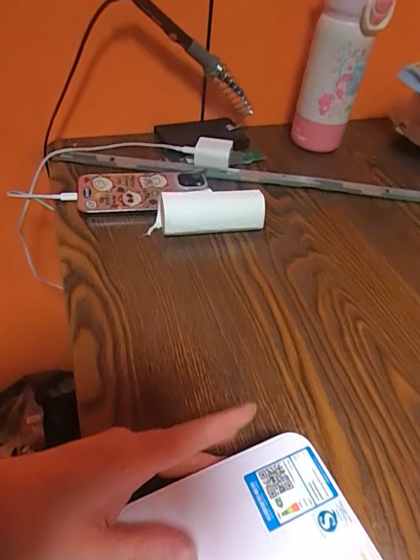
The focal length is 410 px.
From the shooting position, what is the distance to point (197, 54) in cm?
46.5

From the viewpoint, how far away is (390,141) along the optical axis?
0.55 m

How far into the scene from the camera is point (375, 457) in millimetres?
278

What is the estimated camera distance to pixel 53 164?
49.0 cm

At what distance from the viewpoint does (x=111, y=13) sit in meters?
0.38

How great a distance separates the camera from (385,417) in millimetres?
300

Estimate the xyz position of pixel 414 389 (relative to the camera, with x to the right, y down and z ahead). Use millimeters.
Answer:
(159, 85, 317)

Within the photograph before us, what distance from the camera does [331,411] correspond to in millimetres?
298

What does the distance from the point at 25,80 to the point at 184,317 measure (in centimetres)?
23.3

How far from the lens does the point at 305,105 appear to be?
19.89 inches

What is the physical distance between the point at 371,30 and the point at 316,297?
0.30m

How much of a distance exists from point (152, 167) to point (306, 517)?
391 mm

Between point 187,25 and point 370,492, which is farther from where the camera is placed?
point 187,25

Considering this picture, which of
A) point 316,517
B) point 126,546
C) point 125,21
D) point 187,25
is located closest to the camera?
point 126,546

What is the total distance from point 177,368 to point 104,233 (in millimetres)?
184

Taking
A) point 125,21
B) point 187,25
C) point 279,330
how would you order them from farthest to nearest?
point 187,25, point 125,21, point 279,330

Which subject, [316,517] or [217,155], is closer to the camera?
[316,517]

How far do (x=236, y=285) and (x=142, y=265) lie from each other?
90 mm

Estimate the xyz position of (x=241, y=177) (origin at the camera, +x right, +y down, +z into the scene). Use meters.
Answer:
(0.037, -0.121, 0.482)

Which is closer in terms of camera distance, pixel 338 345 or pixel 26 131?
pixel 338 345

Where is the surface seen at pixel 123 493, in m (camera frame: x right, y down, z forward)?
(-0.042, 0.103, 0.197)

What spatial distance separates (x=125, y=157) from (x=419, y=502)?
0.44 metres

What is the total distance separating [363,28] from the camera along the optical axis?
1.399ft
